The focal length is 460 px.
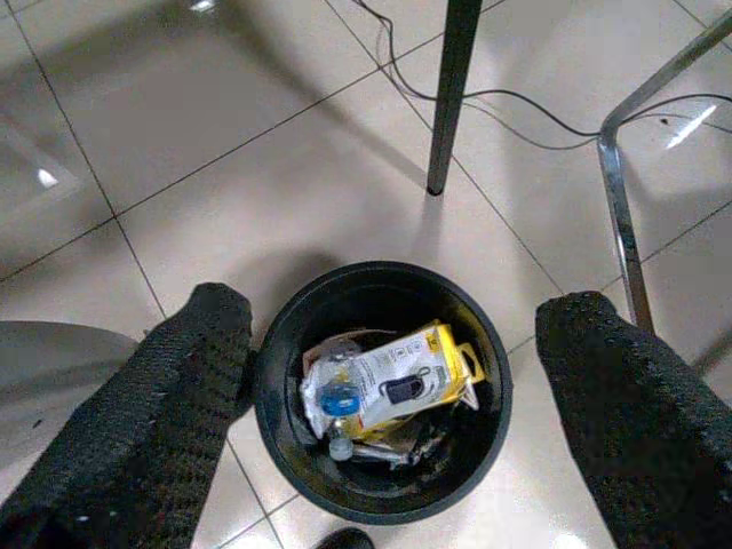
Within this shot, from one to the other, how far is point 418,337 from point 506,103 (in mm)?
501

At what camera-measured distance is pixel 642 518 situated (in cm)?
6.8

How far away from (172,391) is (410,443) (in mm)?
562

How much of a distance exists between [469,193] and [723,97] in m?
0.476

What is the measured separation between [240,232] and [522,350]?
486 millimetres

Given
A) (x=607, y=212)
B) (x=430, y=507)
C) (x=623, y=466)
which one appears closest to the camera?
(x=623, y=466)

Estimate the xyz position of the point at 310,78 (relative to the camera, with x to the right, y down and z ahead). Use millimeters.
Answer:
(-94, -354, 857)

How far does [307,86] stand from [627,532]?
87.9 cm

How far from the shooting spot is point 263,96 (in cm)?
85.4

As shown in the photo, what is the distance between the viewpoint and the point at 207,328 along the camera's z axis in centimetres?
7.9

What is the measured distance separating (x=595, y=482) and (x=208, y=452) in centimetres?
6.7

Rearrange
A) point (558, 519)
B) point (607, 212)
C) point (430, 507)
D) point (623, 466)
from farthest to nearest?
point (607, 212) > point (558, 519) > point (430, 507) > point (623, 466)

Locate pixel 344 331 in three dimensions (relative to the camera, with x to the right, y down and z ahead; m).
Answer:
(-0.021, 0.080, 0.599)

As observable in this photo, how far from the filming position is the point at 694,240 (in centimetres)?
72.3

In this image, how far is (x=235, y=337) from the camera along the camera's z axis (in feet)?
0.308

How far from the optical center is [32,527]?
0.167 feet

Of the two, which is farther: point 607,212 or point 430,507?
point 607,212

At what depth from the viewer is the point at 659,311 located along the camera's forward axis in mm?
695

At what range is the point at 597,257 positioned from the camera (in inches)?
28.53

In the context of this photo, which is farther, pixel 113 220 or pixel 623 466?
pixel 113 220

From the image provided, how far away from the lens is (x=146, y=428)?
0.061 m

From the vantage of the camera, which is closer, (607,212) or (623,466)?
(623,466)

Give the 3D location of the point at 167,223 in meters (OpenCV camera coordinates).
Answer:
(-0.330, -0.078, 0.790)
